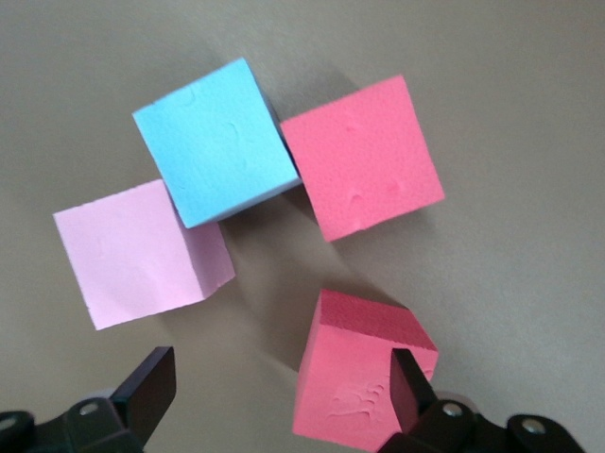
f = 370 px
distance from camera to the pink block? A rough figure will do. Don't use digits.
Answer: One hundred seventy-nine millimetres
How wide is the pink block, for grasping purposes? A rough figure will do. Don't use digits.
Answer: Eighty-one millimetres
